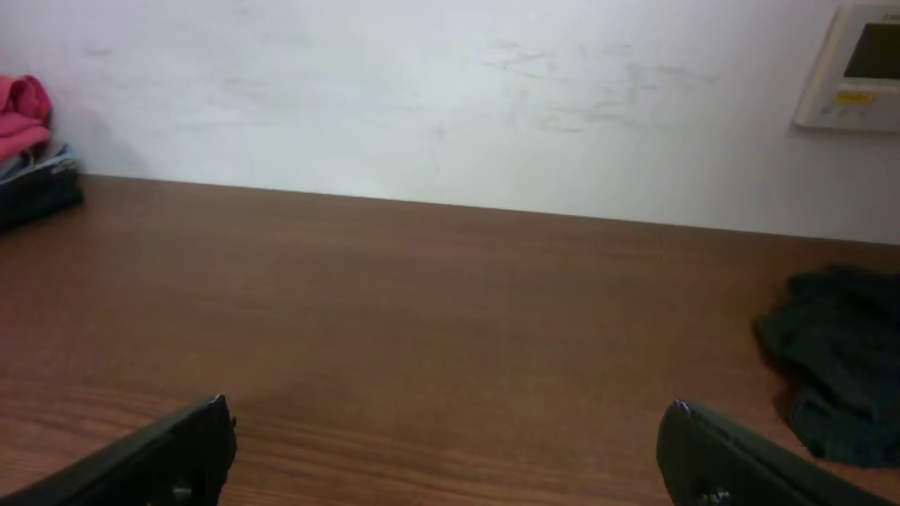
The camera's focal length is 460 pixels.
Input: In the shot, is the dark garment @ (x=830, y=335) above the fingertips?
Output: Yes.
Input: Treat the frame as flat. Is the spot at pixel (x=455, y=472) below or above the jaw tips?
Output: The spot at pixel (x=455, y=472) appears below the jaw tips in the frame.
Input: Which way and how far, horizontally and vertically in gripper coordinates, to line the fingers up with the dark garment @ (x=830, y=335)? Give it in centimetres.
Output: To center the dark garment @ (x=830, y=335) on the tool axis, the gripper moves 30 cm to the right and 14 cm down.
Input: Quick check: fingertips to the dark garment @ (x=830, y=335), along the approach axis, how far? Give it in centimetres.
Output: Along the gripper's pointing direction, the dark garment @ (x=830, y=335) lies ahead of the fingertips by 23 cm.
